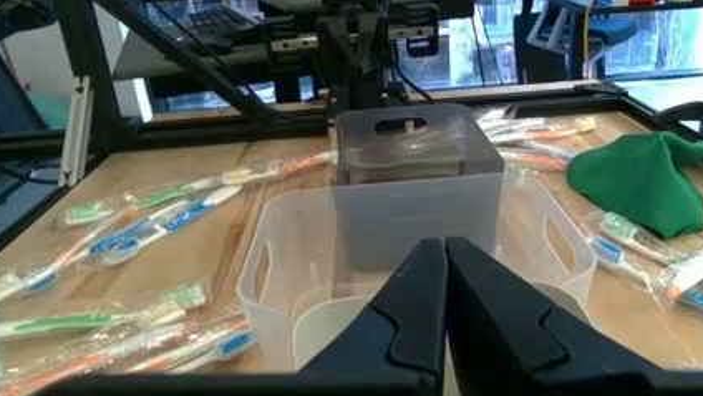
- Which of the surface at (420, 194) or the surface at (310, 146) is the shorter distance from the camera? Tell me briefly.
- The surface at (420, 194) is nearer.
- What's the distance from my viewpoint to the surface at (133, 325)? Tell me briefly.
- Close to 15.4 inches.
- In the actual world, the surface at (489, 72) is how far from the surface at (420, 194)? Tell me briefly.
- Best guess: 128.0 inches.
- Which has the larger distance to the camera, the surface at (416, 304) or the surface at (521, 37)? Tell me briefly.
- The surface at (521, 37) is further.
